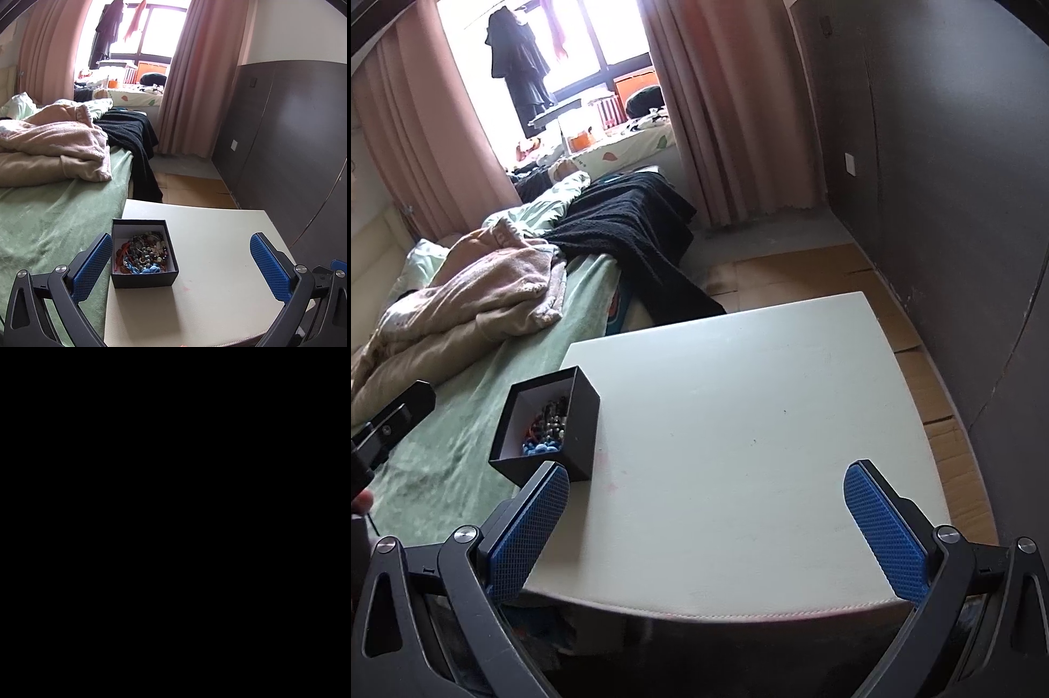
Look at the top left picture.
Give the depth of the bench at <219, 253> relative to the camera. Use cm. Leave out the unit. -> 31.7
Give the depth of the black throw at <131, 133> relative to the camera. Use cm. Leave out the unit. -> 79.2
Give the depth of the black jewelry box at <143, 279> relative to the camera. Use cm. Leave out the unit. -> 20.5
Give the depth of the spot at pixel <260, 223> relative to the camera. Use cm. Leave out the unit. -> 42.3
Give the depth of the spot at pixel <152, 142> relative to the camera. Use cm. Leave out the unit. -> 130.0
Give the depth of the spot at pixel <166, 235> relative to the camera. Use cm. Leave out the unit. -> 28.1
